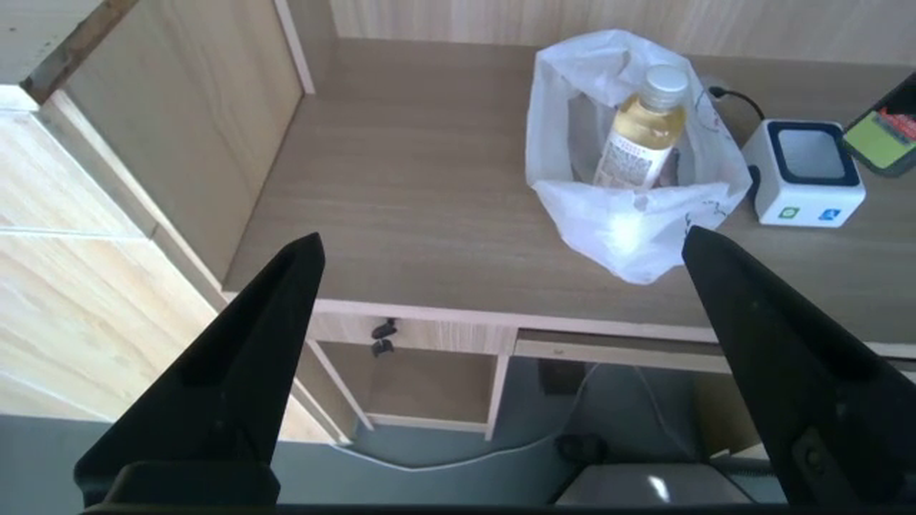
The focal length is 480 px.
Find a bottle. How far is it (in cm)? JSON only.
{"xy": [647, 128], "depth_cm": 44.3}
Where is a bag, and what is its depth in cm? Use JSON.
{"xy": [624, 226], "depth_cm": 43.6}
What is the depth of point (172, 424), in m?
0.075
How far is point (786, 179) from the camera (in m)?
0.520
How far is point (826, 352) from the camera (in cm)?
8.6
